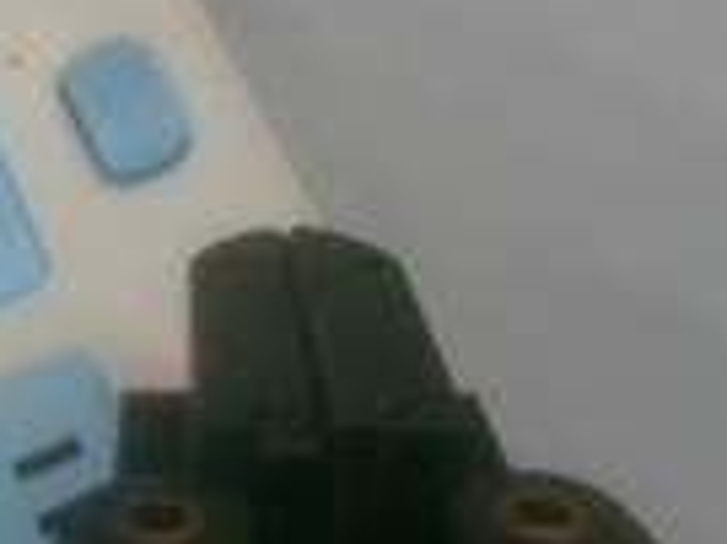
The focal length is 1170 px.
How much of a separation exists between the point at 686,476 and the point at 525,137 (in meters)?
0.054

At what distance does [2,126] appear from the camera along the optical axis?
13.8 cm

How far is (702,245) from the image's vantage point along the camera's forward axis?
0.183m

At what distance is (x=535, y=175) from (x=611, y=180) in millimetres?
11

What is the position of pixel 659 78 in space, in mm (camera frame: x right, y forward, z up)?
(45, 191, 30)

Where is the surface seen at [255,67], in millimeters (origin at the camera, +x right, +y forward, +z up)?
(-17, 179, 31)

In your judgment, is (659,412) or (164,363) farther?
(659,412)

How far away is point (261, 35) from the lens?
18.1 cm

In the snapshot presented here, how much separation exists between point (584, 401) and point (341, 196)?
0.147ft

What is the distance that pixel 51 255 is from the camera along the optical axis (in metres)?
0.133

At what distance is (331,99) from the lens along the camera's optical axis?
0.589 ft

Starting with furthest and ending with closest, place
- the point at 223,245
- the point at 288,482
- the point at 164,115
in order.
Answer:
the point at 164,115 → the point at 223,245 → the point at 288,482

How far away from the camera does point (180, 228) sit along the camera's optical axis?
0.451 feet

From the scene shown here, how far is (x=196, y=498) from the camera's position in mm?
73

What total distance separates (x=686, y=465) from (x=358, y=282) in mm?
89

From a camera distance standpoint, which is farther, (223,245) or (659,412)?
(659,412)

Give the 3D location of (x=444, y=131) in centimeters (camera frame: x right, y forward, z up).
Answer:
(1.2, 18.1, 2.1)

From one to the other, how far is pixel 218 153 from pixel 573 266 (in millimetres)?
61

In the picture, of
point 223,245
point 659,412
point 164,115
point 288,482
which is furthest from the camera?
point 659,412

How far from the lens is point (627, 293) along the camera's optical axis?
17.8 cm

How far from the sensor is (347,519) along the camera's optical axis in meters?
0.079
